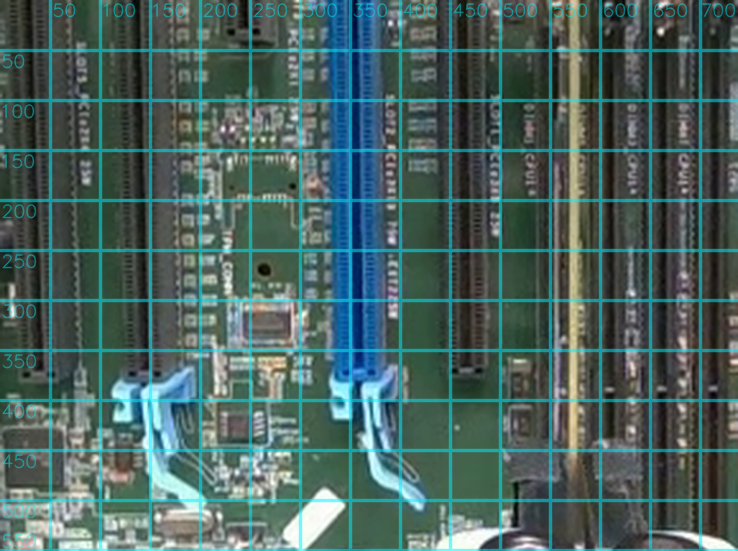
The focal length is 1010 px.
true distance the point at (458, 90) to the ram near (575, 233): 3.6 cm.
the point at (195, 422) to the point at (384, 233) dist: 5.5 cm.
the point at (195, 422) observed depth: 21.3 cm.
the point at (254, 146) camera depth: 20.3 cm.
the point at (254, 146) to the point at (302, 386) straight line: 4.9 cm.
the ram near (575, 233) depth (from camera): 18.9 cm.
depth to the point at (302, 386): 21.0 cm.
